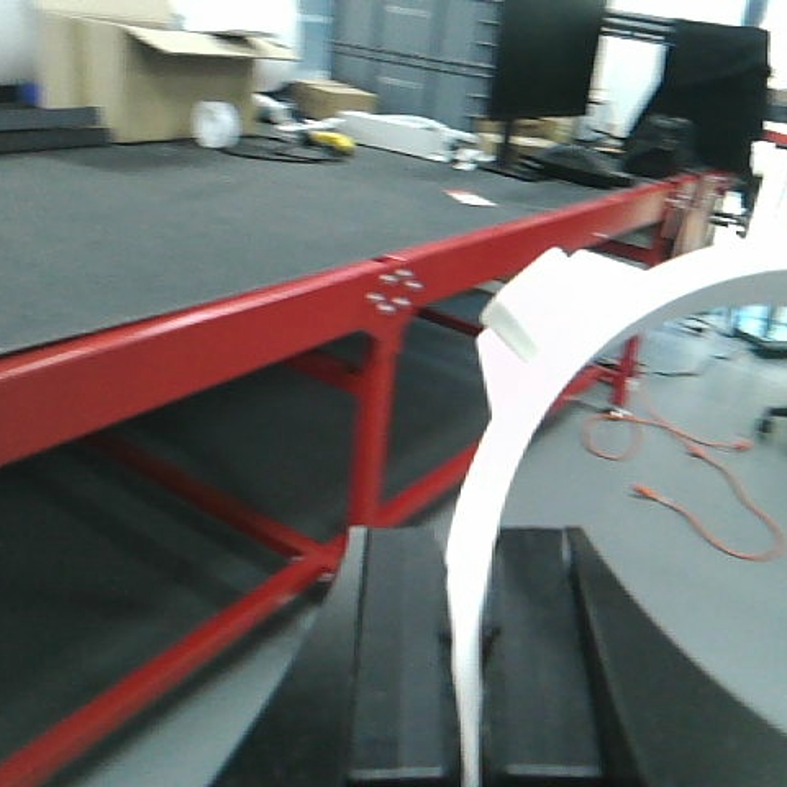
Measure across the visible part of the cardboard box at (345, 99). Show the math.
True span: about 23.8 cm
Edges: (294, 99), (376, 99)
Span in the image = 376 - 294 = 82 px
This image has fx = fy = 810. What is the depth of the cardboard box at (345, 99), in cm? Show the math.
Depth = focal length * true span / span in the image = 810 * 23.8 / 82 = 235.1 cm
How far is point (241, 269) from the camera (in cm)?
117.5
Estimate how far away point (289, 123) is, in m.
2.225
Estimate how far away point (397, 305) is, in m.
1.318
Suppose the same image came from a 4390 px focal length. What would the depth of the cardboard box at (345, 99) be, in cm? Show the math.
Depth = focal length * true span / span in the image = 4390 * 23.8 / 82 = 1274.2 cm
